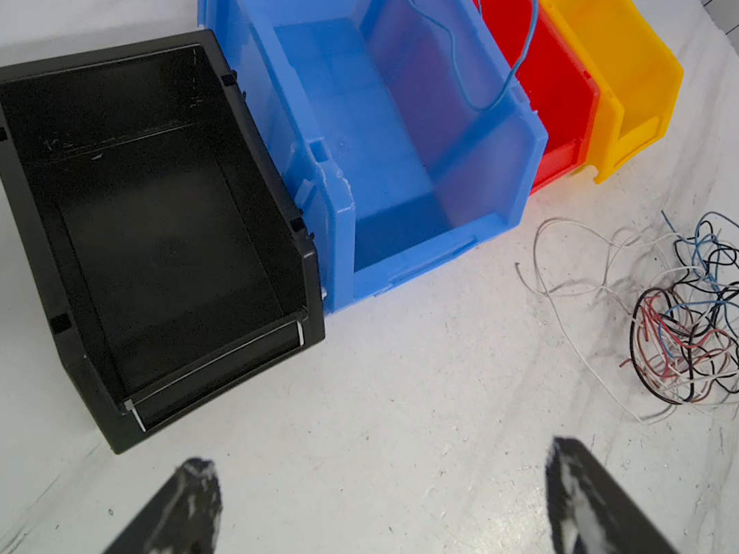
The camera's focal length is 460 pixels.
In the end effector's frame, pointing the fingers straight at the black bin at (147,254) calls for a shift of 129 mm left and 62 mm down.
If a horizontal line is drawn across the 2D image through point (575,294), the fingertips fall below it.
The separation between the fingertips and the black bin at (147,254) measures 230 mm.
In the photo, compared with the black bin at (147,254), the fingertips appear lower.
